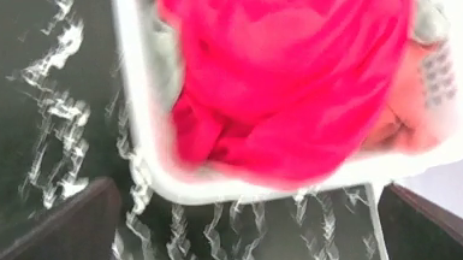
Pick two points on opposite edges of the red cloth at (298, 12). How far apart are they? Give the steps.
Actual size ≈ 18.1 cm
Endpoints: (160, 12), (411, 12)
Size in the image = 411 - 160 = 251 px
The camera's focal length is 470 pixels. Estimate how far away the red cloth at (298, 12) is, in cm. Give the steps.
Distance = focal length * actual size / size in the image = 470 * 18.1 / 251 = 33.9 cm
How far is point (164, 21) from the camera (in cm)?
33.4
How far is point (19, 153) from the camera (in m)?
0.402
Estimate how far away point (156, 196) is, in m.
0.412
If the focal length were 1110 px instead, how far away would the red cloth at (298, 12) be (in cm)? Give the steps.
Distance = focal length * actual size / size in the image = 1110 * 18.1 / 251 = 80.0 cm
